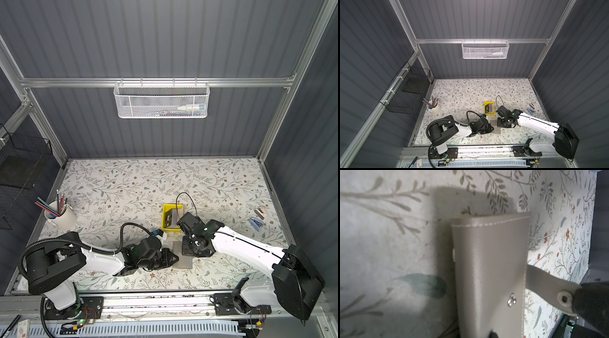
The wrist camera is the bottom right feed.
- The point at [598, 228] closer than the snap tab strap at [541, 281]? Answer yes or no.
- No
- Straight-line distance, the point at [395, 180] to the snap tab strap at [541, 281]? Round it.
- ~10 centimeters
